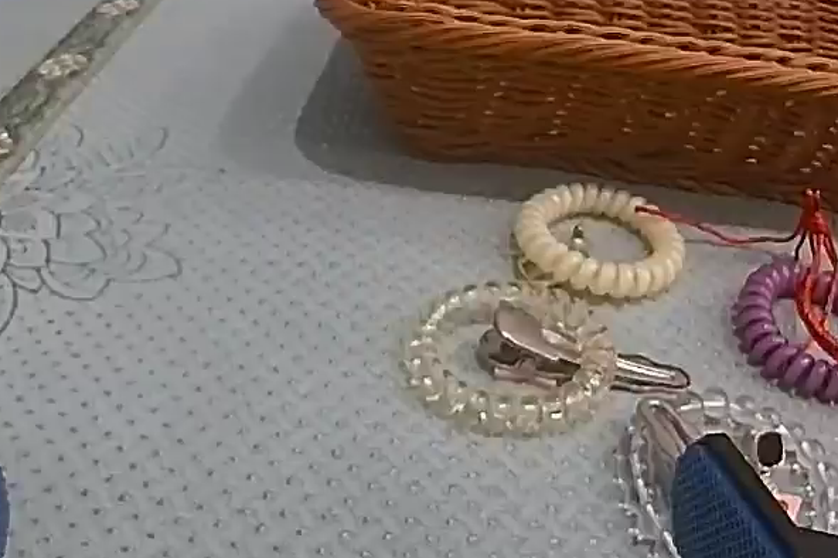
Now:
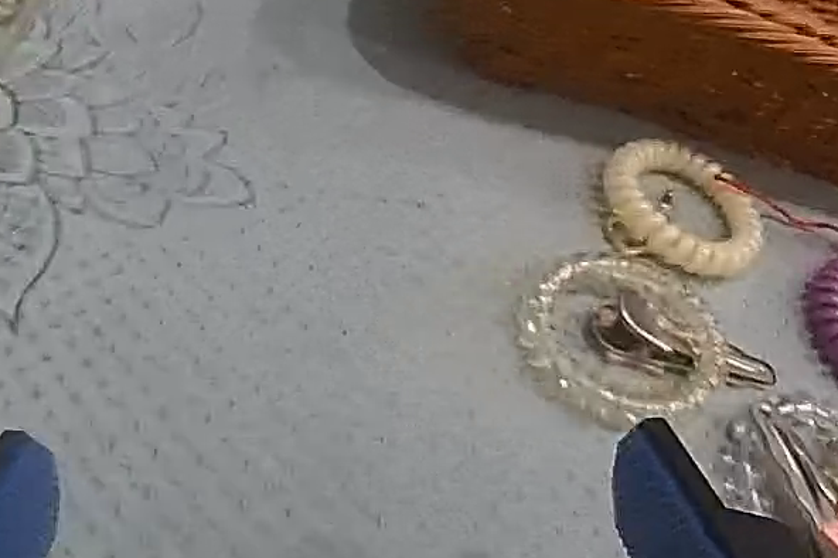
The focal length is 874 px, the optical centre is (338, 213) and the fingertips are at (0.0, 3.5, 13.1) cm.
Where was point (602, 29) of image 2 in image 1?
[501, 89]
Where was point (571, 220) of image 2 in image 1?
[484, 264]
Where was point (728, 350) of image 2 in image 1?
[626, 356]
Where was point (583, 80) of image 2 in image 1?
[505, 142]
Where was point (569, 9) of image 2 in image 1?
[465, 76]
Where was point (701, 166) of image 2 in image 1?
[623, 201]
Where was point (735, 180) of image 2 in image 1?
[660, 210]
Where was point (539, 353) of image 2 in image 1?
[421, 374]
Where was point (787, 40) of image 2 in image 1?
[665, 63]
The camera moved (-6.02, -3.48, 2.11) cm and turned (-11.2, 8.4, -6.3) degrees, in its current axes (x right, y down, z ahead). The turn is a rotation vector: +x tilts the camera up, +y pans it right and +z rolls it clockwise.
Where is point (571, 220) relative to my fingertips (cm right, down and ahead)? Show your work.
Same point in image 1: (484, 264)
Lens distortion: small
Corrected for the turn = (484, 264) rotated by (11.2, -8.4, 6.3) degrees = (358, 101)
Shift in x = 358 - 571 = -213 px
Pixels from centre = 358 - 338 = 20 px
Depth = (focal length * move right - pixels from centre * move ahead) / shift = (874 * (-6.02) - 20 * 2.11) / (-213) = (-5261.48 - 42.2) / (-213) = -5303.68 / (-213) = 24.9 cm
Right of the camera ≈ 6.8 cm
Down from the camera ≈ 0.2 cm
From the fingertips = (right, down, depth) - fingertips = (6.8, 0.2, 24.9) - (0.0, 3.5, 13.1) = (6.8, -3.3, 11.8) cm
If I closed now, would that point be between the fingertips? no
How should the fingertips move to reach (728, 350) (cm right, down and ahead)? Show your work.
Same point in image 1: (626, 356)
Lens distortion: too large to triangulate
Depth ≈ 21.3 cm
Right of the camera ≈ 10.3 cm
Down from the camera ≈ 3.6 cm
From the fingertips = (right, down, depth) - fingertips = (10.3, 3.6, 21.3) - (0.0, 3.5, 13.1) = (10.3, 0.1, 8.2) cm
If I closed now, would that point be between the fingertips? no
